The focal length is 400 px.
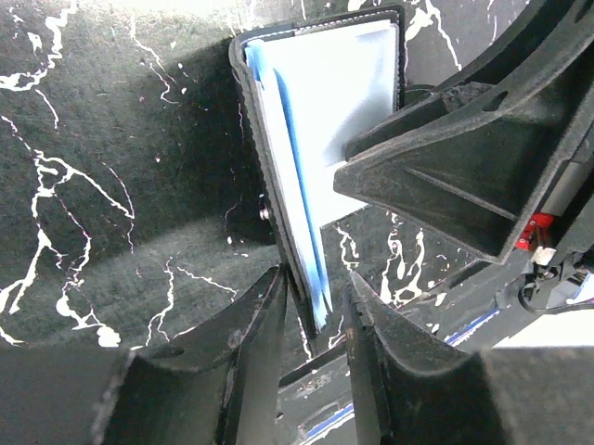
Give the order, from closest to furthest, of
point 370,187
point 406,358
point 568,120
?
point 406,358
point 568,120
point 370,187

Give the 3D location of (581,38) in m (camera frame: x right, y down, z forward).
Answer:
(0.076, -0.049, 0.102)

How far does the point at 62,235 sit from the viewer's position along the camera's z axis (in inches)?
6.28

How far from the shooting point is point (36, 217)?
0.15m

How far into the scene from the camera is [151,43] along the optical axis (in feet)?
0.48

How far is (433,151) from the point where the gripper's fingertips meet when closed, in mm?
67

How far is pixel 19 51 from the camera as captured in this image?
13.1 cm

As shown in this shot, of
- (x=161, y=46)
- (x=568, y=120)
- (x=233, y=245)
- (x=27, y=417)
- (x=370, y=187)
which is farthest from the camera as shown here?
(x=233, y=245)

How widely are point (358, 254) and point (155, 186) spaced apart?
13.0cm

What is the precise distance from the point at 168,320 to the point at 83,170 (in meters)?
0.08

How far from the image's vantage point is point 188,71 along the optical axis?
0.518ft

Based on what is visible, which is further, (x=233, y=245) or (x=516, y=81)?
(x=233, y=245)

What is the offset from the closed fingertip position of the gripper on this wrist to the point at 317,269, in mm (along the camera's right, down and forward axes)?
(2, -2, -3)

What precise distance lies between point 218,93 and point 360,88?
0.07 meters

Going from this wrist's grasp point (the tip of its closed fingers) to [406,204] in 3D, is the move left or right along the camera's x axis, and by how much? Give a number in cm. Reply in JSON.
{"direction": "right", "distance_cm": 4.3}

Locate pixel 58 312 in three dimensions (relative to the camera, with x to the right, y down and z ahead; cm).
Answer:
(-9.9, 3.8, 17.1)

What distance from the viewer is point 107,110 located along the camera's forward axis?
0.15m

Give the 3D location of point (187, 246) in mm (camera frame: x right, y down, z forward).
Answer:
(-51, 11, 188)

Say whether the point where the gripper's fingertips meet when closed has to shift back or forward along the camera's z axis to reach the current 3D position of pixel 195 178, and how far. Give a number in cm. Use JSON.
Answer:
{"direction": "forward", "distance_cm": 2.8}

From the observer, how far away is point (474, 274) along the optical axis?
1.104 feet

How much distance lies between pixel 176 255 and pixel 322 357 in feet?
0.45

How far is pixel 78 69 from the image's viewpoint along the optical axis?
141 mm

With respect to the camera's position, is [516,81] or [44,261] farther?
[44,261]

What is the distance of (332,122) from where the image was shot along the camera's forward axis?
19.1 centimetres

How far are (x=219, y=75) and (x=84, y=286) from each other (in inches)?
4.10

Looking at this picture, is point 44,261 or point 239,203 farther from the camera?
point 239,203

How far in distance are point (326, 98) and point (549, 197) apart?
0.335ft
